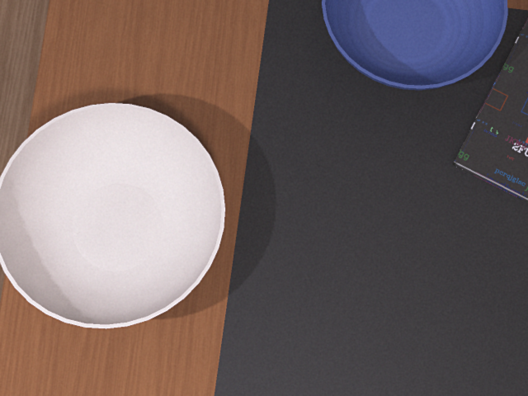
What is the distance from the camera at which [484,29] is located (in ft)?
2.67

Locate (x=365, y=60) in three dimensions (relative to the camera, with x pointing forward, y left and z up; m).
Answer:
(0.815, -0.094, 0.126)

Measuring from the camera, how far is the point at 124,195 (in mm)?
789

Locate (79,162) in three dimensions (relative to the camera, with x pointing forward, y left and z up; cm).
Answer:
(78.6, 16.3, 3.1)

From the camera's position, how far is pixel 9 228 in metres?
0.74

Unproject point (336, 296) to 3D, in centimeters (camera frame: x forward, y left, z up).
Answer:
(76.9, -6.3, -8.5)

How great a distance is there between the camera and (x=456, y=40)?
0.83m

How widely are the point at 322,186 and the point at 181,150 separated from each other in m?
0.13

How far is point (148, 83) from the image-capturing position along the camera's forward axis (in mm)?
823

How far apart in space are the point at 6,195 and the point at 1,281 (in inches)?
34.38

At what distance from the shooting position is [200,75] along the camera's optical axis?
2.708 ft

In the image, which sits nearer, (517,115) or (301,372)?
(301,372)

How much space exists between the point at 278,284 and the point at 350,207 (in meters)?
0.10

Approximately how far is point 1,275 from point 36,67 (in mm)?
401

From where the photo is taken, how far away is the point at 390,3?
2.760ft

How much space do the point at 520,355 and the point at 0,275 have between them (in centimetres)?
106.6

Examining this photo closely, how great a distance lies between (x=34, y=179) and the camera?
0.77 meters

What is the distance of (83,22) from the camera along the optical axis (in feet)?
2.75

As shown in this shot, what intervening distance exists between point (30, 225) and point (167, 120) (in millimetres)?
149
